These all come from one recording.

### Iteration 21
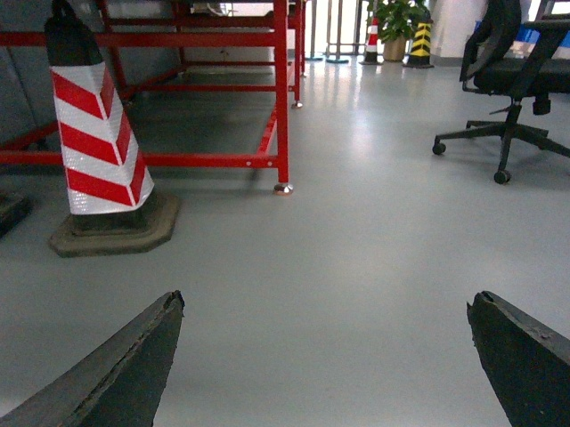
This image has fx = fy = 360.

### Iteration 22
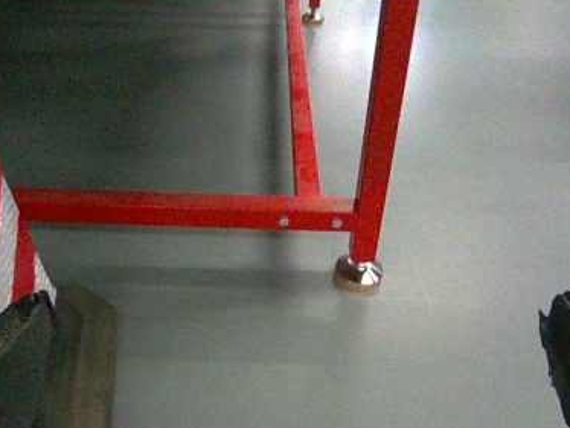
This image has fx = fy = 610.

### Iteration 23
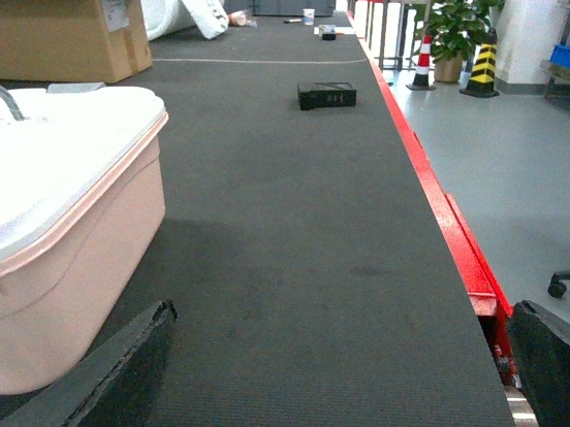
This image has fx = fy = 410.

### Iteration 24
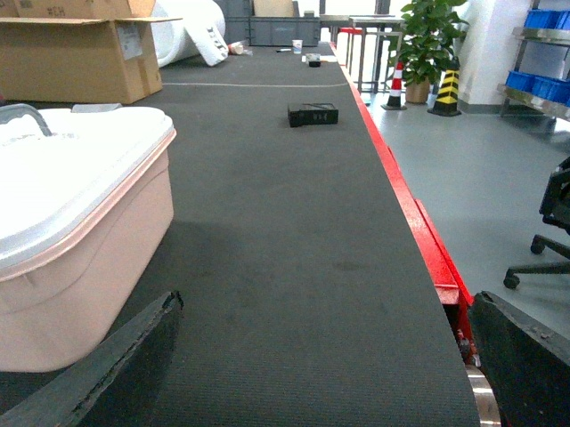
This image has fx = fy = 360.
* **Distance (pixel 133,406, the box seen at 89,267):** 0.8 ft
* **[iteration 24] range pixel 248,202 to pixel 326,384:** 1.1 ft
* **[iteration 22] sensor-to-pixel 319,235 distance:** 3.7 ft
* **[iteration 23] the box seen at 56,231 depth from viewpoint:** 0.9 ft
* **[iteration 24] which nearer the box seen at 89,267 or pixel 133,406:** pixel 133,406
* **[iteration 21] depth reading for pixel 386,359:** 2.5 ft
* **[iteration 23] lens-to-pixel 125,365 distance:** 0.3 ft
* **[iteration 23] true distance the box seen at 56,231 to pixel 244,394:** 0.6 ft
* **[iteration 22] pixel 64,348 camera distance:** 2.7 ft
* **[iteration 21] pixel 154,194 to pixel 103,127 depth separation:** 0.8 ft
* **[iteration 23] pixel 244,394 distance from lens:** 1.1 ft
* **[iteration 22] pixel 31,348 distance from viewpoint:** 0.3 ft
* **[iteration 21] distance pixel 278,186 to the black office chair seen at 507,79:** 3.3 ft
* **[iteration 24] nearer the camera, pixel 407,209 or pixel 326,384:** pixel 326,384
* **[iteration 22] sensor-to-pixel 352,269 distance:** 3.3 ft
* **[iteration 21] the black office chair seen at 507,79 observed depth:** 4.6 ft
